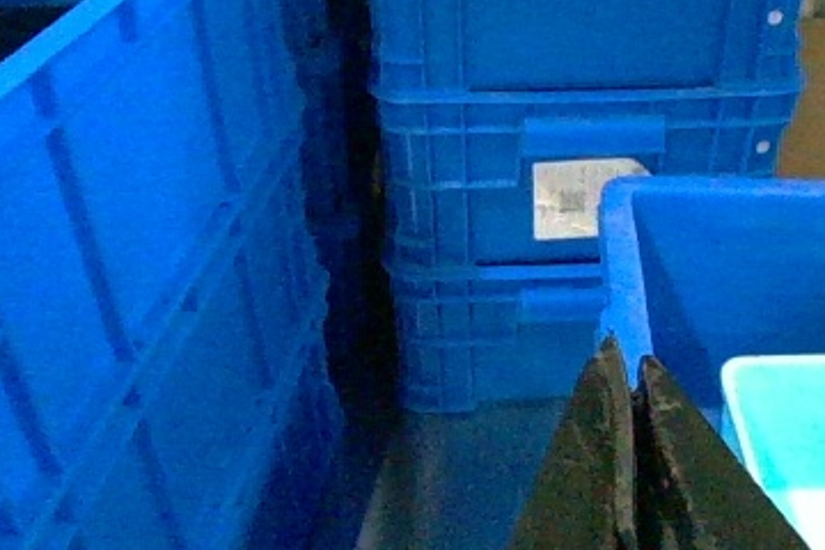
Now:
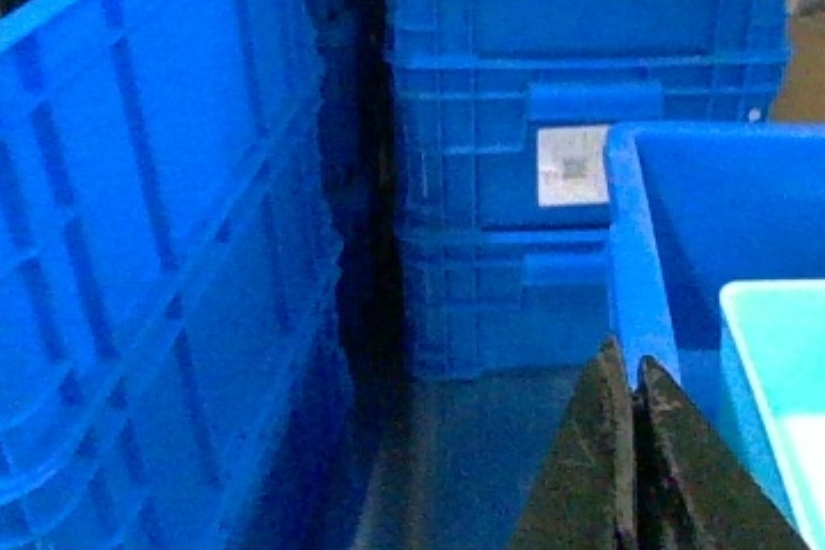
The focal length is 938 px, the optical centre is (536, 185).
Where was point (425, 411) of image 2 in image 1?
[417, 447]
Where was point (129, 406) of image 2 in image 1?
[77, 517]
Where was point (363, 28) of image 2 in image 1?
[350, 51]
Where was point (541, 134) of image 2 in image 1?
[537, 168]
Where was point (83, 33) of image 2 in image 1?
[7, 132]
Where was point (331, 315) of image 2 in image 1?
[317, 354]
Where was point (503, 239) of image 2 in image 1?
[497, 274]
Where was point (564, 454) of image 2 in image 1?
on the gripper
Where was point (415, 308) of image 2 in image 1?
[407, 342]
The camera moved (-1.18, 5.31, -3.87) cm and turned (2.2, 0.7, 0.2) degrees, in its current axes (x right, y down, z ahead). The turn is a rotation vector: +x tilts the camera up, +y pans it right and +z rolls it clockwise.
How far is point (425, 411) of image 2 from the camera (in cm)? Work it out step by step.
Same point in image 1: (417, 447)
Lens distortion: small
With the camera's turn undone = (417, 447) rotated by (-2.2, -0.7, -0.2) degrees = (405, 487)
Disparity in y = 487 - 411 = 76 px
Pixels from centre = 487 - 185 = 302 px
Depth = (focal length × move down - pixels from centre × move ahead) / disparity = (938 × 5.31 - 302 × (-3.87)) / 76 = (4980.78 - (-1168.74)) / 76 = 6149.52 / 76 = 80.9 cm
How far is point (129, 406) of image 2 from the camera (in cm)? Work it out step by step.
Same point in image 1: (77, 517)
Lens distortion: small
With the camera's turn undone = (77, 517) rotated by (-2.2, -0.7, -0.2) degrees = (57, 562)
Disparity in y = 562 - 406 = 156 px
Pixels from centre = 562 - 185 = 377 px
Depth = (focal length × move down - pixels from centre × move ahead) / disparity = (938 × 5.31 - 377 × (-3.87)) / 156 = (4980.78 - (-1458.99)) / 156 = 6439.77 / 156 = 41.3 cm
